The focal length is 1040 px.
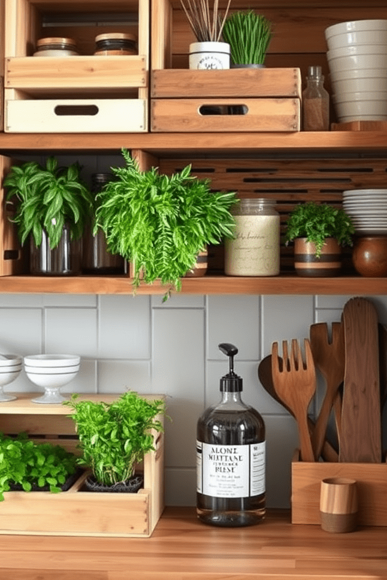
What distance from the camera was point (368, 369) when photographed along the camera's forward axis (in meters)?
2.54

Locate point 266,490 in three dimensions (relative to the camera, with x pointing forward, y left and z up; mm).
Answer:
(2679, -186, -510)

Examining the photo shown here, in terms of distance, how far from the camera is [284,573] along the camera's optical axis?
212 cm

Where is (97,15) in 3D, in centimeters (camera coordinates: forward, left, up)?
(265, 25, 71)

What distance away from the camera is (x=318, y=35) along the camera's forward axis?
8.52ft

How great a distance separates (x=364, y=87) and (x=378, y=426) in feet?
2.64

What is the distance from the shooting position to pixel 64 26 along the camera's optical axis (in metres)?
2.66

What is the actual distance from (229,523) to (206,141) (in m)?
0.89

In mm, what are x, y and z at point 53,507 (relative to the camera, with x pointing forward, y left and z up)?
(2355, 316, -491)

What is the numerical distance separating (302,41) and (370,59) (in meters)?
0.29

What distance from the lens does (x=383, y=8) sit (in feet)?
8.47

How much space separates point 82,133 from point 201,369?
71cm

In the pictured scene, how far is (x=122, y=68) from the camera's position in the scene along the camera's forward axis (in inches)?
91.6

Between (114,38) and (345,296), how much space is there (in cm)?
87

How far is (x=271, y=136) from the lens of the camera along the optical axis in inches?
91.8

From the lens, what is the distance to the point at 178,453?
269 cm

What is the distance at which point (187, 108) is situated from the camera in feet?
7.64

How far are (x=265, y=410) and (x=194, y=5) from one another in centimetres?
104
